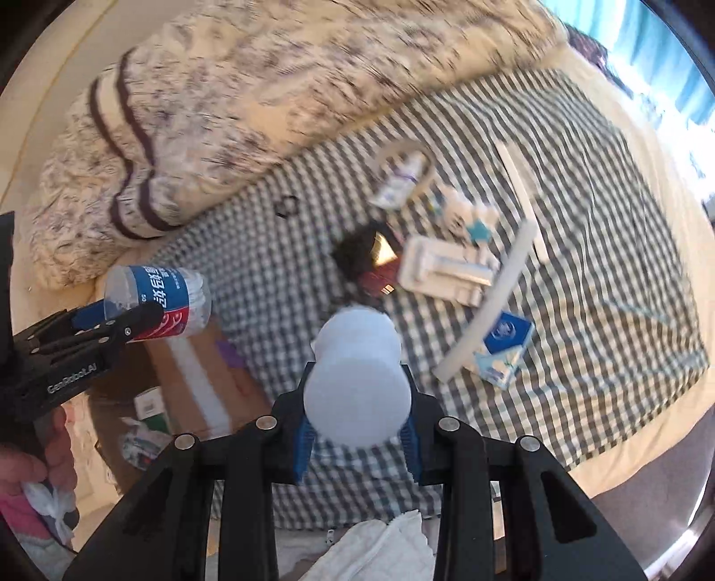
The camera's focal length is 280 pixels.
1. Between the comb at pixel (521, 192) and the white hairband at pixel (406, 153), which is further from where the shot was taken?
white hairband
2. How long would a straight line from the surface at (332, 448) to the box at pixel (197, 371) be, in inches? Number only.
7.3
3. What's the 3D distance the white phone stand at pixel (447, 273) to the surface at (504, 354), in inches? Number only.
4.1
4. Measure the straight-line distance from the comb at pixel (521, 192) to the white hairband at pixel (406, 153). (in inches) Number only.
6.3
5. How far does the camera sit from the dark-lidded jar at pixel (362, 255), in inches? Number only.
11.7
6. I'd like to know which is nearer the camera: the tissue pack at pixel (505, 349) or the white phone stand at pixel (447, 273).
tissue pack
